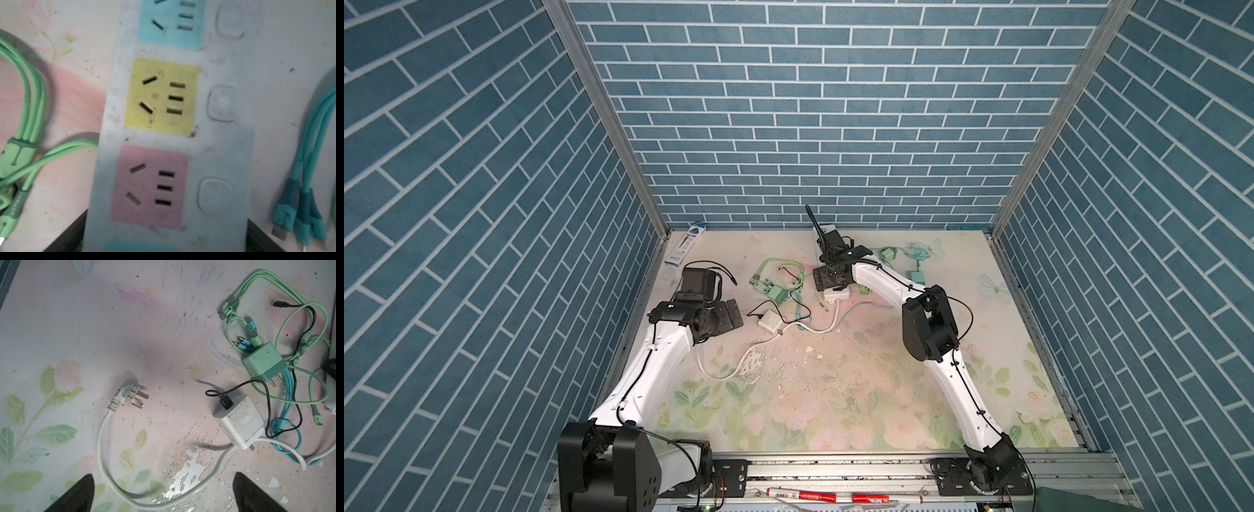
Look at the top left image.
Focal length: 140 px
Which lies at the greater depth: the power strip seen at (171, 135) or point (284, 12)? point (284, 12)
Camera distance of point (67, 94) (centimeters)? about 10.1 centimeters
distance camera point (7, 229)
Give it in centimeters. about 8.7 centimeters
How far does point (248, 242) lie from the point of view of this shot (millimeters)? about 69 millimeters
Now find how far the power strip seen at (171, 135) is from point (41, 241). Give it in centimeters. about 11.7 centimeters
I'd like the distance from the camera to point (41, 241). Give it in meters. about 0.091 meters
